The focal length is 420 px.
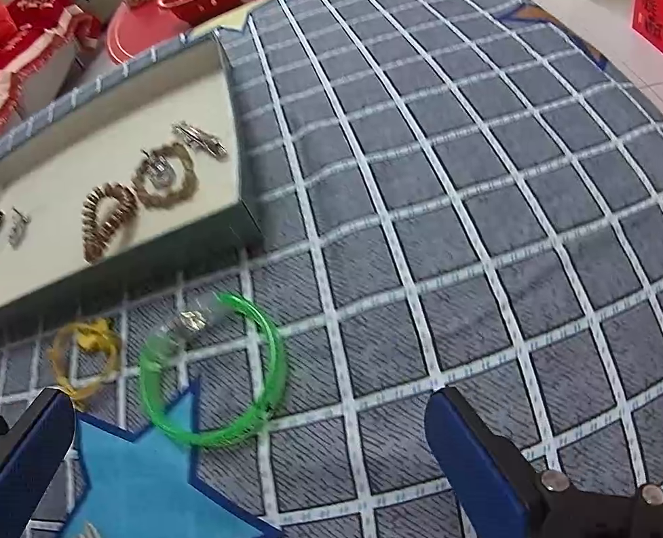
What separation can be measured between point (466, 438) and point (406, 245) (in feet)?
0.41

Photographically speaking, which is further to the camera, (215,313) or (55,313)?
(55,313)

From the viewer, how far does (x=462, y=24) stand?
0.941ft

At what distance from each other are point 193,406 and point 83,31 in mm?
2386

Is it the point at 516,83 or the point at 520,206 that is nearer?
the point at 520,206

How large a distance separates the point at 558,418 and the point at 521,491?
0.10 meters

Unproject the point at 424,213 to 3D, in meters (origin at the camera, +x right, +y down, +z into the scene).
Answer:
(0.048, -0.028, 0.209)

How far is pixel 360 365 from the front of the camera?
0.585 ft

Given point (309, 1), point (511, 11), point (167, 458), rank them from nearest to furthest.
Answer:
point (167, 458)
point (511, 11)
point (309, 1)

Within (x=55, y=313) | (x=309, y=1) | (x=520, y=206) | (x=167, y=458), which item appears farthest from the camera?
(x=309, y=1)

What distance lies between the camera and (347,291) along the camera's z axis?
0.20m

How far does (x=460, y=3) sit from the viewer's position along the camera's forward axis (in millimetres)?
306

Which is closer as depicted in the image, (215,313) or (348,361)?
(348,361)

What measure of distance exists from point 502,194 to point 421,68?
12.3cm

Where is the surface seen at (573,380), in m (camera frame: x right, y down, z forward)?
(0.106, 0.046, 0.153)

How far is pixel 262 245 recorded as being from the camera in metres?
0.22

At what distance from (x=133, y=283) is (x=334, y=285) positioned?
0.390 feet

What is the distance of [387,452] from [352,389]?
0.106 feet

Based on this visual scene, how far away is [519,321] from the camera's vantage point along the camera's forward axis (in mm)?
171

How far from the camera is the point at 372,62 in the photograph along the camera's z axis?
28.5 cm

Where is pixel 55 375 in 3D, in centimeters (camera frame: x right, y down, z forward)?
(-16.7, 6.7, 21.0)

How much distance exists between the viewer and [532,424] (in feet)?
0.49

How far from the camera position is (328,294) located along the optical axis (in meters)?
0.20
